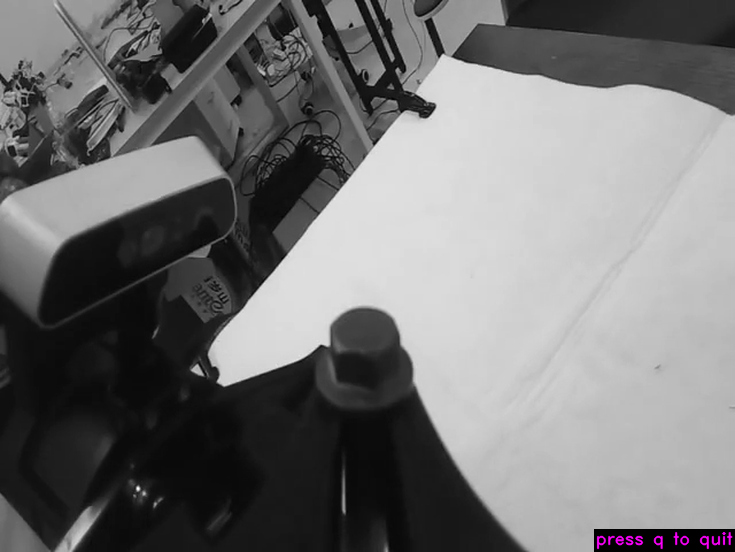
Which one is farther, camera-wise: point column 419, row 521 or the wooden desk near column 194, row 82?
wooden desk near column 194, row 82

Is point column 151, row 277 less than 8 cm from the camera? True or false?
False

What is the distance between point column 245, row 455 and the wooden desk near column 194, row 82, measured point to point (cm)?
132.5

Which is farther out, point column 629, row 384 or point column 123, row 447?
point column 629, row 384

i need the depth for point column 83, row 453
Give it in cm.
14.7

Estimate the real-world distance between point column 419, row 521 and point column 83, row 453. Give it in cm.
10.4

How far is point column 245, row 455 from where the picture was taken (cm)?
16.6

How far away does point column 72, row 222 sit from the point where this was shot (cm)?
14.6

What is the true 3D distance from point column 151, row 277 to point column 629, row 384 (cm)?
33.4

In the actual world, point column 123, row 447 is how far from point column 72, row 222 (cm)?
5.8

